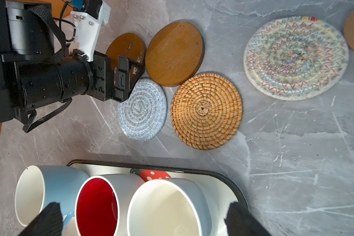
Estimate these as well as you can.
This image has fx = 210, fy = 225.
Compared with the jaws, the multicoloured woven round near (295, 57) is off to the right.
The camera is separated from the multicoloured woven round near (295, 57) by 256 mm.
